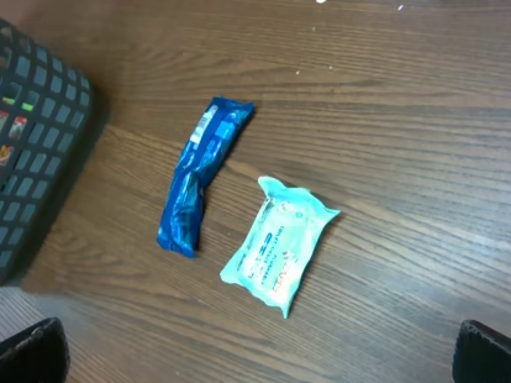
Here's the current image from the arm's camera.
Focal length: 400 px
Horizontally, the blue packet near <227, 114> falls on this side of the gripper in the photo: left
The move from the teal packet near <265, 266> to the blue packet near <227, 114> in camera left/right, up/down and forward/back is 42 mm left, 161 mm up and 51 mm forward.
